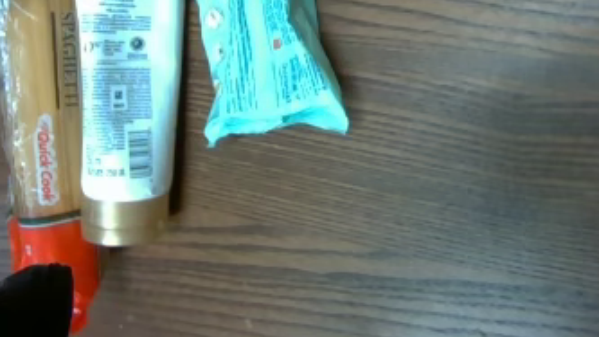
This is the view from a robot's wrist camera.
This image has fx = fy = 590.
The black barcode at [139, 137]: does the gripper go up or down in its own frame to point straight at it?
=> Down
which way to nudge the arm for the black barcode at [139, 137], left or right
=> Left
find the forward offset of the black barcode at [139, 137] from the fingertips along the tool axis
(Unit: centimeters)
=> About 20.5 centimeters
